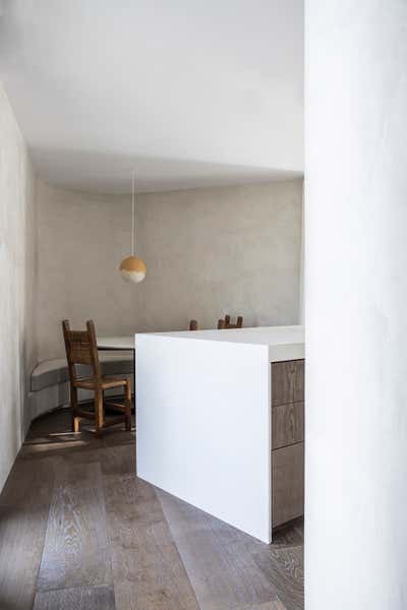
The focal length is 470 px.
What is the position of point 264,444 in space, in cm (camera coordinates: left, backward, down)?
(-24, -188, 56)

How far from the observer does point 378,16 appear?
0.73 m

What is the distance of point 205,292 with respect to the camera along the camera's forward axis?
5.74m

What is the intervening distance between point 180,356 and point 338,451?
1478mm

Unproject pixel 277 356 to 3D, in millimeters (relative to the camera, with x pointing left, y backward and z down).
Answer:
(-299, -1893, 208)

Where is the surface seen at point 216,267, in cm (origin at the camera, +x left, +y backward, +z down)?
(-16, -570, -45)

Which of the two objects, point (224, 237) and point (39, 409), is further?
point (224, 237)

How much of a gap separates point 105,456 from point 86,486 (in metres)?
0.53

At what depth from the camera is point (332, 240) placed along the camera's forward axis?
910mm

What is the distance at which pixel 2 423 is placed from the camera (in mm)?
2666

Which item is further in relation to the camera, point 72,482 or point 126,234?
point 126,234

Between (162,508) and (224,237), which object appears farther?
(224,237)

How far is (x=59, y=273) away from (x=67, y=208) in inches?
30.4

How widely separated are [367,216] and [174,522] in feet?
5.77

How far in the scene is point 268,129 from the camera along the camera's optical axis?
3762mm

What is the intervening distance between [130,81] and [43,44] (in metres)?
0.60

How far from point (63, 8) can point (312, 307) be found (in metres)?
1.95

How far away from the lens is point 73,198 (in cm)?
549

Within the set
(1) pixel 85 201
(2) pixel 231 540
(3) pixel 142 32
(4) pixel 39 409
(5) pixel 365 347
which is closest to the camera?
(5) pixel 365 347

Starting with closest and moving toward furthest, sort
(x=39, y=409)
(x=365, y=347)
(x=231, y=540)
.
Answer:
(x=365, y=347) < (x=231, y=540) < (x=39, y=409)

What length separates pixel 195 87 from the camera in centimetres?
300

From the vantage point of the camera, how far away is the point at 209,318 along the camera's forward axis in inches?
225

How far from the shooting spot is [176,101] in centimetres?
320
